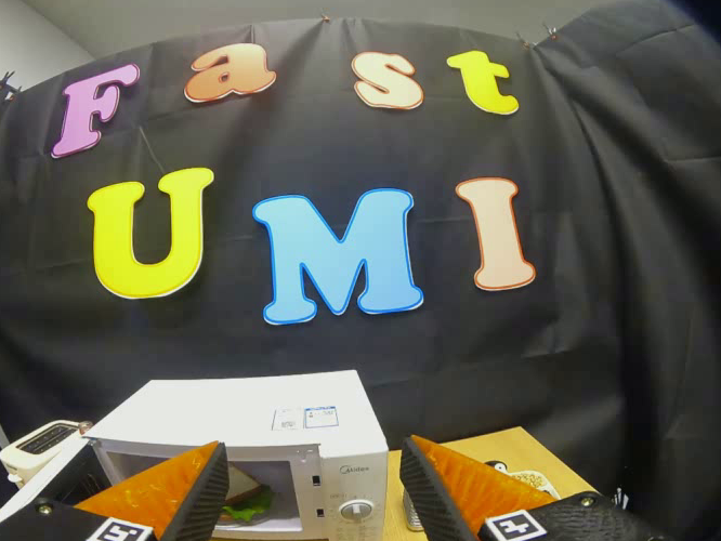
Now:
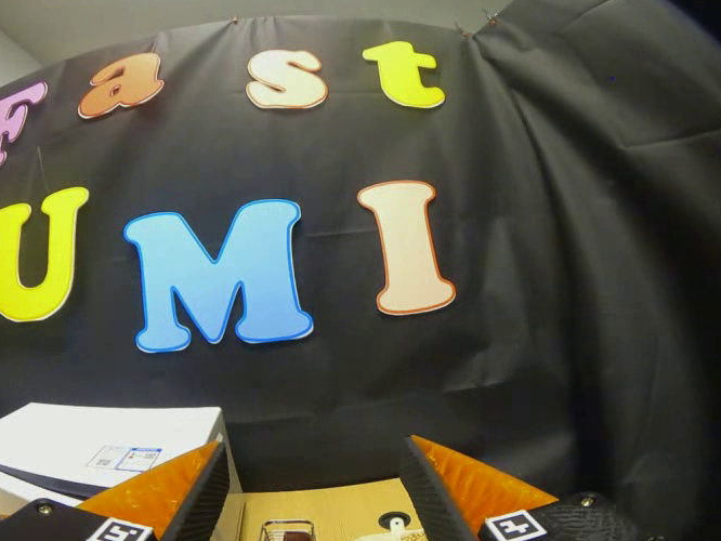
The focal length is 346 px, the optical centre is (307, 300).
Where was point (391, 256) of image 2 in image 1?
[485, 242]
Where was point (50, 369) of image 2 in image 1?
[166, 344]
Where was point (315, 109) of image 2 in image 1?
[415, 110]
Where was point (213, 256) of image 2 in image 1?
[339, 237]
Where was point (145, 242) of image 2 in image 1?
[274, 222]
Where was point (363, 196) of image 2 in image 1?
[460, 189]
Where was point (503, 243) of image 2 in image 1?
[568, 234]
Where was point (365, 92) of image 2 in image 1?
[453, 97]
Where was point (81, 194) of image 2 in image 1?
[205, 174]
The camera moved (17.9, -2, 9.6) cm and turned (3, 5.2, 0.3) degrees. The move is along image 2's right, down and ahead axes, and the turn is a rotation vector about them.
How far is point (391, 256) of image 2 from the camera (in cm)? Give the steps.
In image 1: (485, 242)
Lens distortion: too large to triangulate
Estimated depth ~ 65.9 cm
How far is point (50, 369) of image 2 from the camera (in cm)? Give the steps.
In image 1: (166, 344)
Lens distortion: too large to triangulate
Estimated depth ~ 57.7 cm
